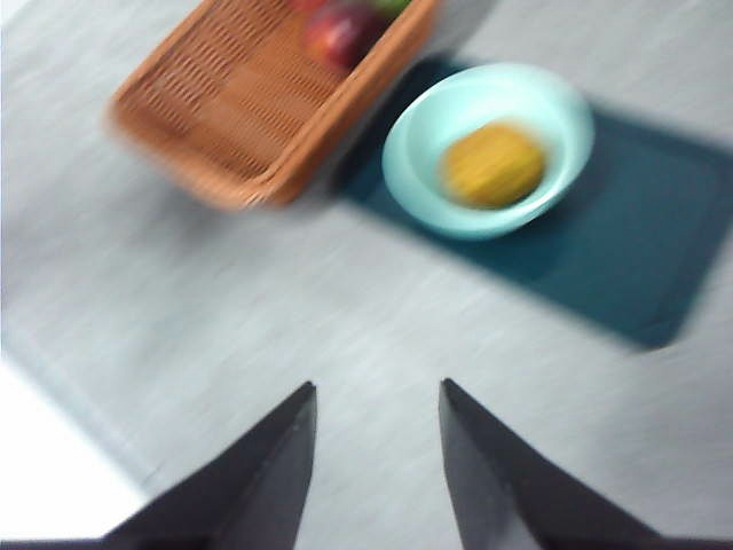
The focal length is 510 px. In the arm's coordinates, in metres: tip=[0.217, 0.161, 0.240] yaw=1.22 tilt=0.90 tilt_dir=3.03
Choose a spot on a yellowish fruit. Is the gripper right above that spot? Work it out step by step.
Yellowish fruit: at (493, 164)
Spot straight below the gripper: (474, 491)
Error right in the picture ≈ 0.034 m
Error up in the picture ≈ 0.198 m
Picture right, in the arm's axes = (cos(yaw), sin(yaw)) = (cos(1.22), sin(1.22)) = (0.344, 0.939)
Picture up, in the arm's axes = (-sin(yaw), cos(yaw)) = (-0.939, 0.344)
Move = error right × picture right + error up × picture up = 0.034 × (0.344, 0.939) + 0.198 × (-0.939, 0.344) = (-0.174, 0.100) m
Goal = tip + move = (0.217, 0.161) + (-0.174, 0.100) = (0.043, 0.261) m
Distance to move = √((-0.174)² + 0.100²) = 0.201 m
Lined up (within 0.02 m)? 0.201 ≥ 0.02, so no
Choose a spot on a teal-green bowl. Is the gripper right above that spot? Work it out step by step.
Teal-green bowl: at (412, 172)
Spot straight below the gripper: (474, 491)
Error right in the picture ≈ -0.021 m
Error up in the picture ≈ 0.202 m
Picture right, in the arm's axes = (cos(yaw), sin(yaw)) = (cos(1.22), sin(1.22)) = (0.344, 0.939)
Picture up, in the arm's axes = (-sin(yaw), cos(yaw)) = (-0.939, 0.344)
Move = error right × picture right + error up × picture up = -0.021 × (0.344, 0.939) + 0.202 × (-0.939, 0.344) = (-0.197, 0.050) m
Goal = tip + move = (0.217, 0.161) + (-0.197, 0.050) = (0.020, 0.211) m
Distance to move = √((-0.197)² + 0.050²) = 0.203 m
Lined up (within 0.02 m)? 0.203 ≥ 0.02, so no
